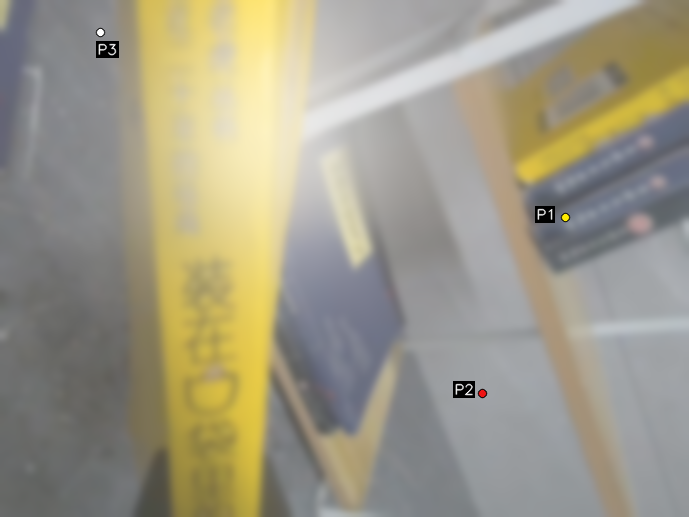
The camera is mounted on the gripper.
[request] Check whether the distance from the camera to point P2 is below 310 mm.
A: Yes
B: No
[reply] B
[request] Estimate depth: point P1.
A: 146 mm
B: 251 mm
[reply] B
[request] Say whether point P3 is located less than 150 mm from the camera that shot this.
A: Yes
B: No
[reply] B
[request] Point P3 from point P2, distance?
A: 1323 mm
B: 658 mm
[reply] B
